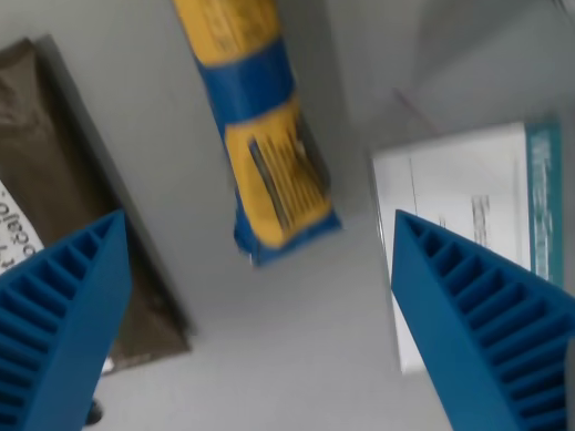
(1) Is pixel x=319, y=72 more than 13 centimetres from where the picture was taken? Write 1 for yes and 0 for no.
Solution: 1
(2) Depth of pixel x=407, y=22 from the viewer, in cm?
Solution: 24.9 centimetres
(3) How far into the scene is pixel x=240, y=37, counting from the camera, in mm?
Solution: 217 millimetres
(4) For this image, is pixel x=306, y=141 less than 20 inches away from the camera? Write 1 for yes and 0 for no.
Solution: 1
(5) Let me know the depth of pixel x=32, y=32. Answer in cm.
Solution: 24.7 centimetres
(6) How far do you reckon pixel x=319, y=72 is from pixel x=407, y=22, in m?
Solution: 0.036 metres
